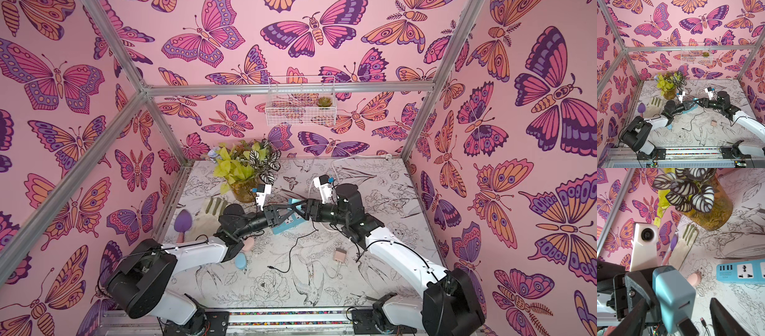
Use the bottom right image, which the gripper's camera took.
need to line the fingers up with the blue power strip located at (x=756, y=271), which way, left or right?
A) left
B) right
B

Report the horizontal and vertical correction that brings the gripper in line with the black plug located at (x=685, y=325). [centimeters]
0.7 centimeters right and 0.8 centimeters down

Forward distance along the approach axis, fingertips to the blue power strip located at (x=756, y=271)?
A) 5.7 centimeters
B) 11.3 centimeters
B

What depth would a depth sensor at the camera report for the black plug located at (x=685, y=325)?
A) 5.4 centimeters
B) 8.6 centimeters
B

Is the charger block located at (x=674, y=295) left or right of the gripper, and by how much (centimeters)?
0.4 centimeters left

